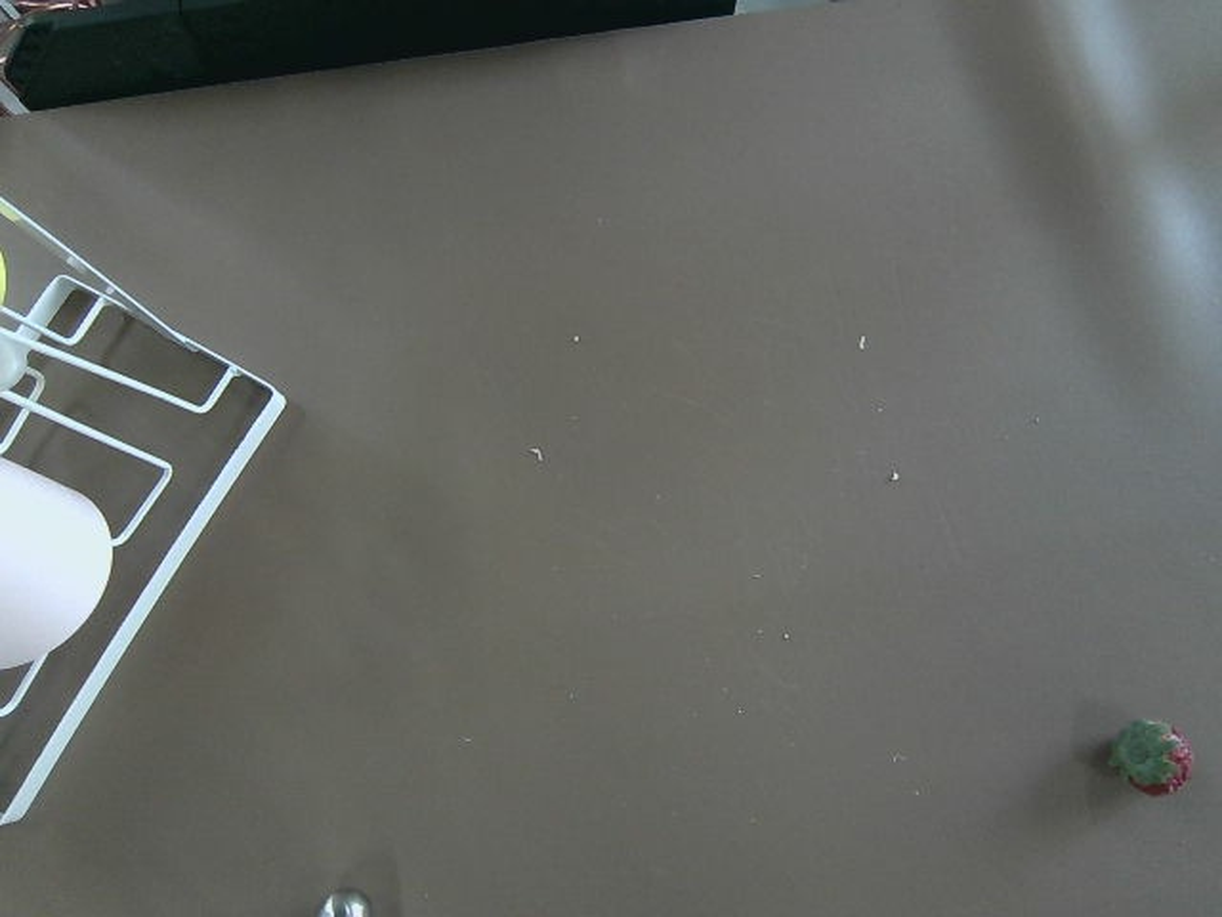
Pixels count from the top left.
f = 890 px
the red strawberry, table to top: 1 in
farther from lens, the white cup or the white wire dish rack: the white wire dish rack
